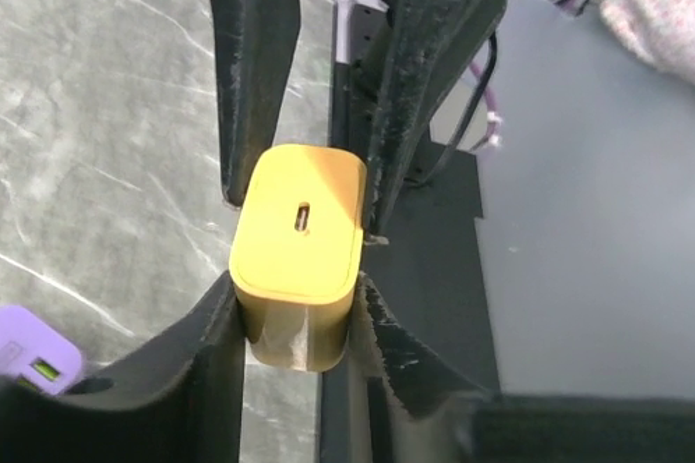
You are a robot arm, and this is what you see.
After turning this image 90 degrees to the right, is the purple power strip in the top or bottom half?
top

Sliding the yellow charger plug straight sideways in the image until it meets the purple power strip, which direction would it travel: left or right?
left

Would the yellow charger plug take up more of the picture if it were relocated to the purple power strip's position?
no

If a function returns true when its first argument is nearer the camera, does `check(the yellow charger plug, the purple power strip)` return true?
yes

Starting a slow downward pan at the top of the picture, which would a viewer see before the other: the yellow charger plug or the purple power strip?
the yellow charger plug

